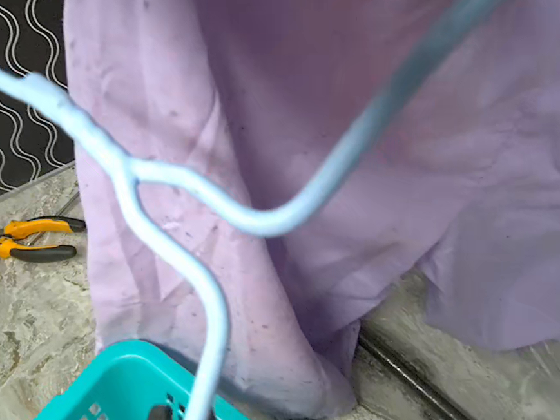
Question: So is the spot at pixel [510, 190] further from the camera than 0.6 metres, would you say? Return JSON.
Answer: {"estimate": false}

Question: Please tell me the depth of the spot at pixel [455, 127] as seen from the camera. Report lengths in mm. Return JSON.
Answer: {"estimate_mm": 227}

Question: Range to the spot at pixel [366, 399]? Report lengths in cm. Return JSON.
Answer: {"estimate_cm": 39.5}

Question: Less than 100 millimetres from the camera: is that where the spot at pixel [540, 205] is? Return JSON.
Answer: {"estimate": false}

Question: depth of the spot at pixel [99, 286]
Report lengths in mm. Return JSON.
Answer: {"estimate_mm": 236}

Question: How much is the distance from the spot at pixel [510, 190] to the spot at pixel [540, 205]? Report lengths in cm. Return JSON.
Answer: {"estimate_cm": 2.1}

